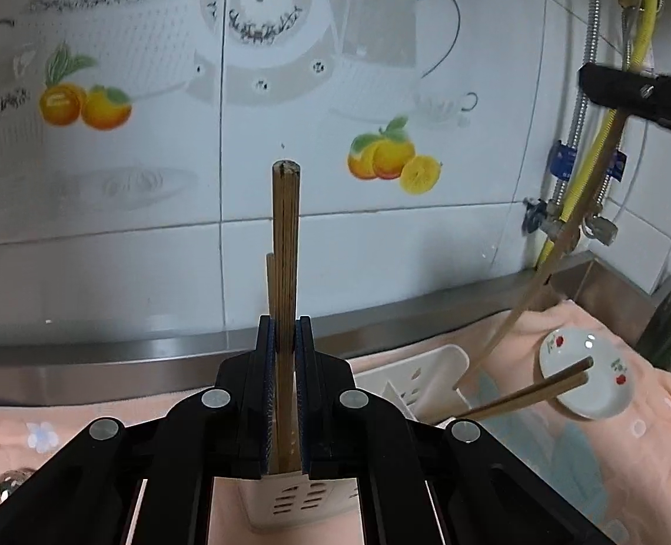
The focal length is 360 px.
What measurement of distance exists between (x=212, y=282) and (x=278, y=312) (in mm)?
190

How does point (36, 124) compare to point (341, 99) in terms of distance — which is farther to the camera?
point (341, 99)

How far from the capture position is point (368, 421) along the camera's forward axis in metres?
0.076

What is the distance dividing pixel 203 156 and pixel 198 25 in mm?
91

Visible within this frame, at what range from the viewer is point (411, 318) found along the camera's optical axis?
384mm

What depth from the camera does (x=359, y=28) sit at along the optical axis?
218mm

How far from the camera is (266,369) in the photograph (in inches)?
3.81

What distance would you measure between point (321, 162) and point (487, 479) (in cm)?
24.6

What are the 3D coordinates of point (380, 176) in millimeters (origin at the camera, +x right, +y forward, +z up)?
(39, 297, 80)

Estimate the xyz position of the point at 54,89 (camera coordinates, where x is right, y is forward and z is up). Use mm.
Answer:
(-174, 155, 113)

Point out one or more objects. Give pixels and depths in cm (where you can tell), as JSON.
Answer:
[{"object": "pink towel", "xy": [577, 474]}, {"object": "upright wooden chopstick", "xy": [285, 231]}, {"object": "white saucer", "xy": [604, 395]}, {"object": "spoon", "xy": [15, 479]}, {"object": "cream utensil holder", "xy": [424, 374], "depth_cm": 30.4}]

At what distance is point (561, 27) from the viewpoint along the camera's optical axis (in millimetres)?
288

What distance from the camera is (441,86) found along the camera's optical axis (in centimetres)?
27.2

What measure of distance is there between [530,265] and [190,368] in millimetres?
472

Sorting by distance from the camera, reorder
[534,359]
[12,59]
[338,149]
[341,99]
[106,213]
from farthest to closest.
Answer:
[534,359]
[338,149]
[341,99]
[106,213]
[12,59]

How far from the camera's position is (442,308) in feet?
1.317

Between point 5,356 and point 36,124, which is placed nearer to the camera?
point 36,124

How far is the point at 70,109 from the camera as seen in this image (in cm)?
16.8
